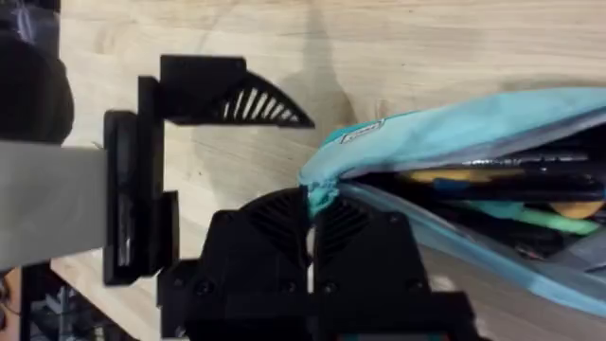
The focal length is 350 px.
Operator: Please verify whether the lens is less than 13 centimetres from the point at (x=35, y=217). Write 1 for yes and 0 for no.
Robot: 0
Operator: State how much farther from the camera the point at (x=525, y=220) is than the point at (x=402, y=278). No need to be exact.
Robot: about 10 centimetres
Operator: Which is the far one, the point at (x=380, y=59) or the point at (x=116, y=54)?
Robot: the point at (x=116, y=54)
Operator: Estimate the camera's range to the point at (x=350, y=175). No need to be exact.
Robot: about 21 centimetres
Operator: How far is it from the point at (x=283, y=24) over to the point at (x=116, y=54)? No need to be exact.
Robot: about 29 centimetres
Operator: Work out how far the point at (x=283, y=24) is from the camera's viewpoint. No need to be exact.
Robot: about 34 centimetres
Operator: Work out how far the point at (x=402, y=278) is from the point at (x=350, y=175). No need to be exact.
Robot: about 10 centimetres
